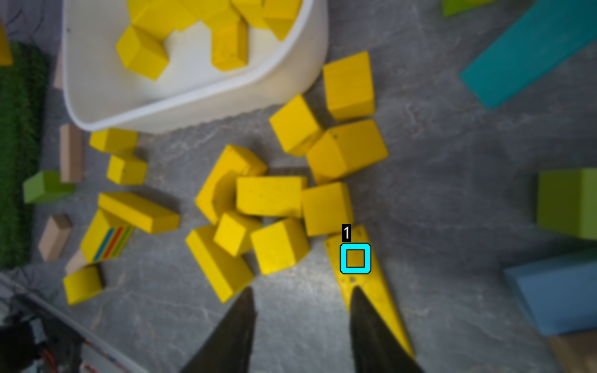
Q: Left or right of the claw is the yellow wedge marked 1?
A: right
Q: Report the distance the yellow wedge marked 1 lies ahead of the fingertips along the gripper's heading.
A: 4.4 cm
